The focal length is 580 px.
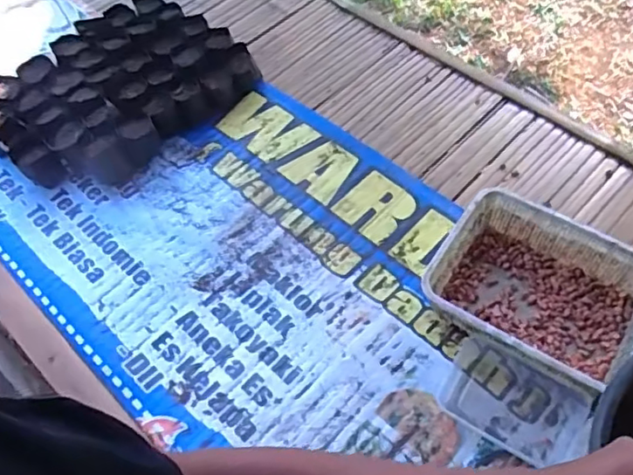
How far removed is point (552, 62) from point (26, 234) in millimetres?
2045

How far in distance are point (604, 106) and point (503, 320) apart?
66.39 inches

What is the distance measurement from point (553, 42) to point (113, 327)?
214.7 cm

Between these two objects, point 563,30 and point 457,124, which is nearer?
point 457,124

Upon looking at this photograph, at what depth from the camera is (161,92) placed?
3.396ft

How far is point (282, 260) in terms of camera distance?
35.15 inches

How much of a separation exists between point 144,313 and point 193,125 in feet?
1.163

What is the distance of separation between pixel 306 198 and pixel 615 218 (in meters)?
0.492

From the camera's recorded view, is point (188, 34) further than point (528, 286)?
Yes

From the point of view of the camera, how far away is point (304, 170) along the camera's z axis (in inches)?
38.70

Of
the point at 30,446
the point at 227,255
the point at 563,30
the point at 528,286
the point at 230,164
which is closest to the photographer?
the point at 30,446

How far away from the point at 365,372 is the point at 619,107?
184.5 cm

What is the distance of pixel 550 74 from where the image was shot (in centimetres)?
224.2

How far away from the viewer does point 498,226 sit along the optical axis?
856 millimetres

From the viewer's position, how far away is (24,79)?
1.036 m

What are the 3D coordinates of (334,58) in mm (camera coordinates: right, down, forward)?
(36, -350, 1136)

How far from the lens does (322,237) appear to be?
912mm

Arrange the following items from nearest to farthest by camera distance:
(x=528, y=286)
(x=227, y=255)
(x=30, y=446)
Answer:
(x=30, y=446)
(x=528, y=286)
(x=227, y=255)

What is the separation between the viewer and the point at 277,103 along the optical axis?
1072mm

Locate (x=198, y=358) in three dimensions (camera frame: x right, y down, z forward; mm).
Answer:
(-162, 167, 816)

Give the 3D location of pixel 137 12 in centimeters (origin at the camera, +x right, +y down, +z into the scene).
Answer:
(-33.4, -42.2, 111.8)

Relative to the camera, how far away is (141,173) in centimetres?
100.8

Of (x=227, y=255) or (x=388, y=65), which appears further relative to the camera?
(x=388, y=65)
